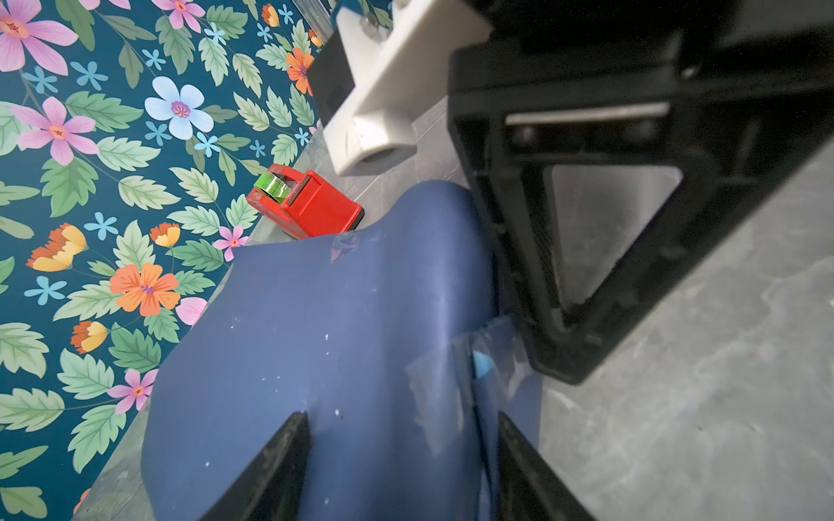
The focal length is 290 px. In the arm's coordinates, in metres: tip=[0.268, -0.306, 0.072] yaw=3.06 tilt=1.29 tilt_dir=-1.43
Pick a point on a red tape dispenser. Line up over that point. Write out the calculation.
Red tape dispenser: pixel (302, 203)
Going straight down, the gripper lands at: (397, 431)
Gap right in the image ≈ -0.105 m
Gap up in the image ≈ 0.197 m
Image right, in the arm's axes = (cos(yaw), sin(yaw)) = (cos(3.06), sin(3.06)) = (-0.997, 0.082)
Image up, in the arm's axes = (-sin(yaw), cos(yaw)) = (-0.082, -0.997)
Move = gap right × image right + gap up × image up = -0.105 × (-0.997, 0.082) + 0.197 × (-0.082, -0.997) = (0.089, -0.205) m
New position = tip + move = (0.268, -0.306) + (0.089, -0.205) = (0.357, -0.511) m
Distance to move = √(0.089² + (-0.205)²) = 0.223 m
Lined up before moving (within 0.02 m)? 0.223 ≥ 0.02, so no
